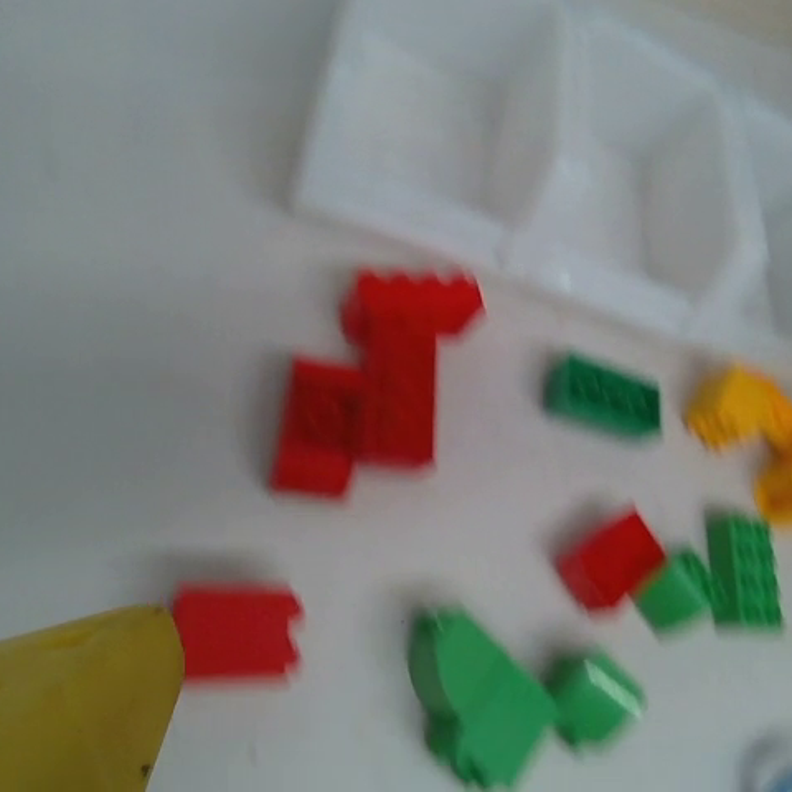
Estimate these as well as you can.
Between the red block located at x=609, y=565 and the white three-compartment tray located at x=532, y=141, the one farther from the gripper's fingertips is the white three-compartment tray.
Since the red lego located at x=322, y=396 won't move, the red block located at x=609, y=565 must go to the left in the image to meet it.
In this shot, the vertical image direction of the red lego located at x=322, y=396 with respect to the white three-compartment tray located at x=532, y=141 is down.
